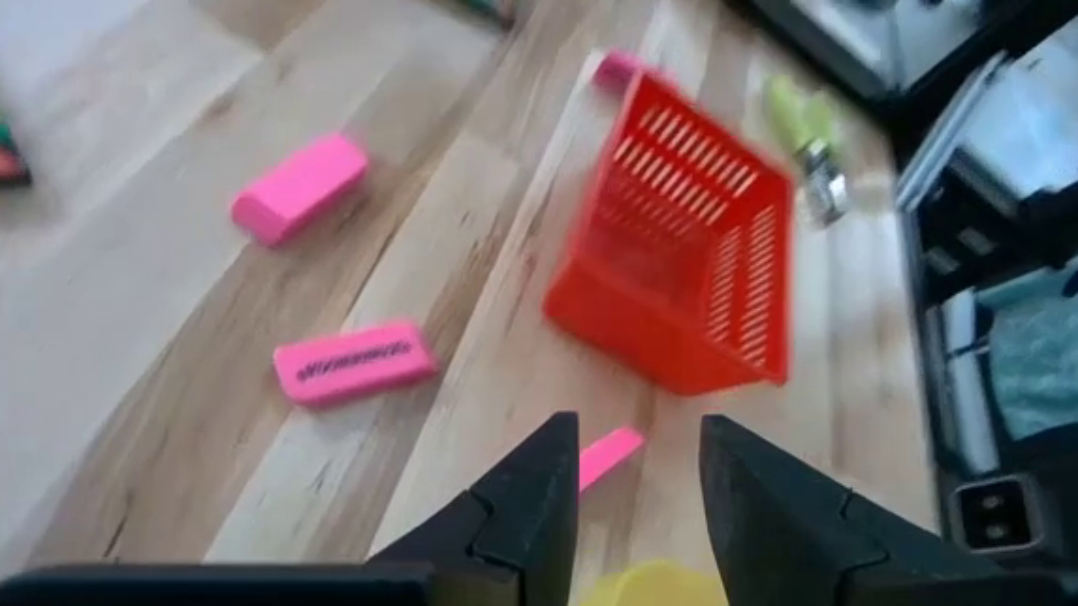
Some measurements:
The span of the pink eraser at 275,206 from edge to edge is 2 cm.
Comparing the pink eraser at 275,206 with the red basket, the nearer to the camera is the pink eraser.
